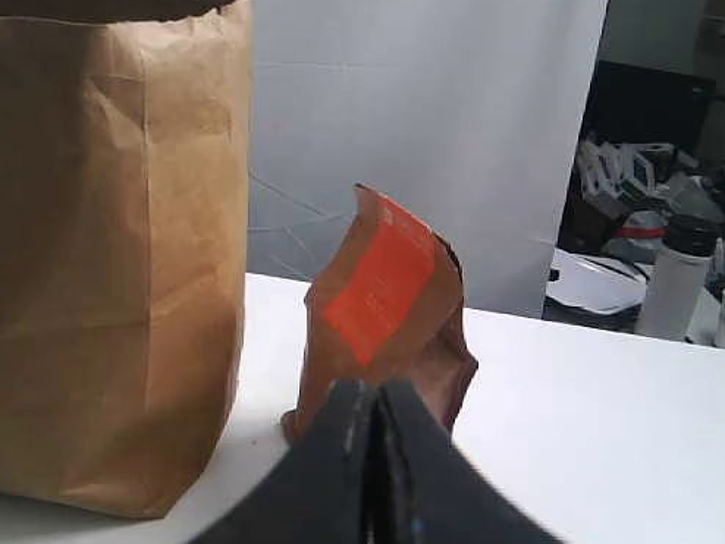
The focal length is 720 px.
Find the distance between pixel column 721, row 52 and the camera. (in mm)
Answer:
about 3053 millimetres
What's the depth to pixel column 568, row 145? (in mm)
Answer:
about 897 millimetres
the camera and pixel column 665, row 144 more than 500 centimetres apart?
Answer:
no
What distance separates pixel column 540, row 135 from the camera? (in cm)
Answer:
about 88.9 centimetres
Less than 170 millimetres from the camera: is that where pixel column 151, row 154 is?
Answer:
no
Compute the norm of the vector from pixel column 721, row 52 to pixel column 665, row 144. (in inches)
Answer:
about 16.8 inches
